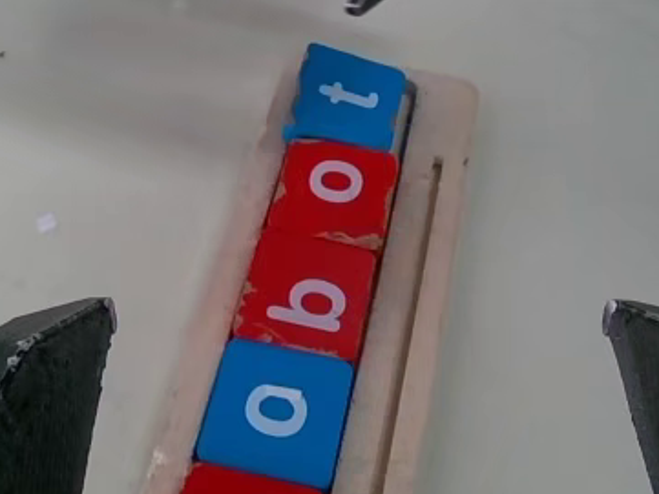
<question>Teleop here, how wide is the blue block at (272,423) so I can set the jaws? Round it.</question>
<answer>approx. 3 centimeters</answer>
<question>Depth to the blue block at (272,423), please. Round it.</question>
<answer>approx. 16 centimeters</answer>
